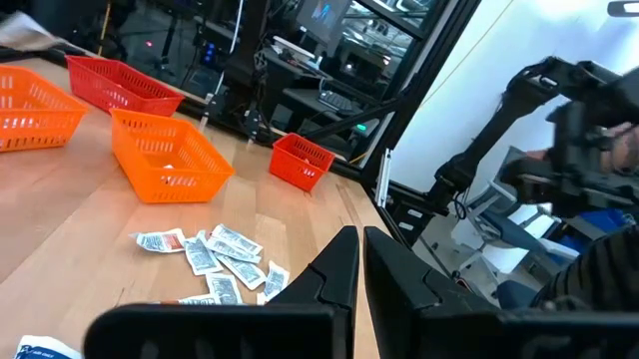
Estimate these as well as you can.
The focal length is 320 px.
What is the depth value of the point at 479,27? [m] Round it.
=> 2.35 m
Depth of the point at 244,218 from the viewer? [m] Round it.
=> 0.45 m
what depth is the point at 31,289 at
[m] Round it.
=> 0.23 m
